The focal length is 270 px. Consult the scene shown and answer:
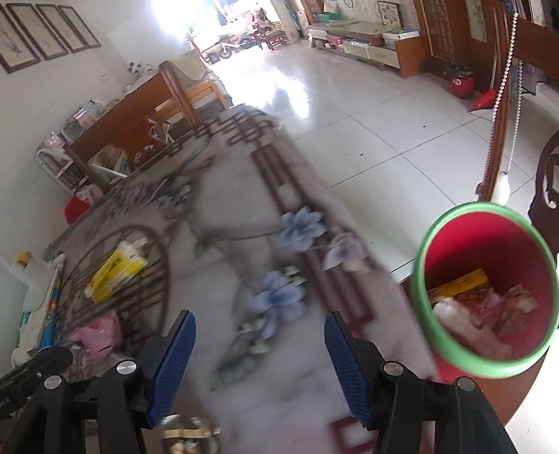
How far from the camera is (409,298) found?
0.310m

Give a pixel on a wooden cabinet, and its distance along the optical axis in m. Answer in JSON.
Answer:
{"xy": [365, 44], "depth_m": 2.097}

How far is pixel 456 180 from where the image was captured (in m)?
1.145

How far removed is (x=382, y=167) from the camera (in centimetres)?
137.3

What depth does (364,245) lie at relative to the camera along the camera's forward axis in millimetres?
288

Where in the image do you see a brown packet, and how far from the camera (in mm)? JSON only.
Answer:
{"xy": [194, 452], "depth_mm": 166}

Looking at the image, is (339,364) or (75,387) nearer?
(75,387)

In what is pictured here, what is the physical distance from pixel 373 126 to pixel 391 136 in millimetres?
183

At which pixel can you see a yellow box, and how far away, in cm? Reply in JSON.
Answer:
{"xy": [117, 269], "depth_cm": 36.5}

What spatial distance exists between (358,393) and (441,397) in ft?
0.096

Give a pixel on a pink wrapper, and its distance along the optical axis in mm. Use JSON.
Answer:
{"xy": [97, 336], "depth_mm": 241}

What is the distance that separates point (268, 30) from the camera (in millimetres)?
3999

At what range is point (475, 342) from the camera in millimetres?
270

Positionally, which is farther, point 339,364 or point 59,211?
point 59,211

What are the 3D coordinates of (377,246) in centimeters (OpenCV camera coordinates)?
(42.6, 7.7, 109.6)

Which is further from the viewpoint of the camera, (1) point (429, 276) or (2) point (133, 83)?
(2) point (133, 83)

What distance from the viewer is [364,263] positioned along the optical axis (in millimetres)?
263

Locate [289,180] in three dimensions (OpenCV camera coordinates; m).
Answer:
(0.015, -0.068, 0.384)

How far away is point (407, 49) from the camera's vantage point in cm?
175.0

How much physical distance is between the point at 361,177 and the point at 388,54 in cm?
152.7

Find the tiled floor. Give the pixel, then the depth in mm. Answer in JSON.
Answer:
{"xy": [367, 111], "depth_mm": 1773}

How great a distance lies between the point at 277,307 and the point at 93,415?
224 mm
